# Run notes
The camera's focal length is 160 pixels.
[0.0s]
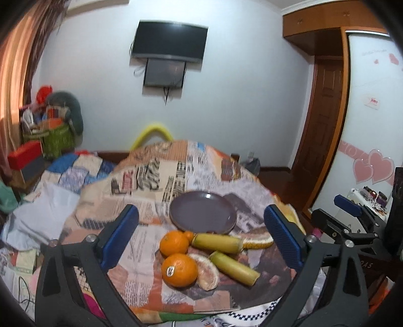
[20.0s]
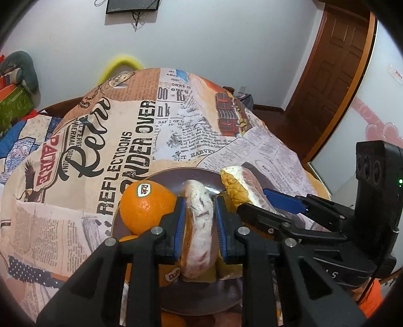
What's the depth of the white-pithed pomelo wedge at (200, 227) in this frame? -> 0.105 metres
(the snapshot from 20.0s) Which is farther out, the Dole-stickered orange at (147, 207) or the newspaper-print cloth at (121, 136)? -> The newspaper-print cloth
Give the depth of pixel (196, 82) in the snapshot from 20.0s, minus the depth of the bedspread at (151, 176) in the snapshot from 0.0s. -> -0.111 metres
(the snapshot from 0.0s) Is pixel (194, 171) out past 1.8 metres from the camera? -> No
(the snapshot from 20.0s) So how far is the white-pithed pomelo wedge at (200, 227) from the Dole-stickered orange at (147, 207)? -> 0.054 metres
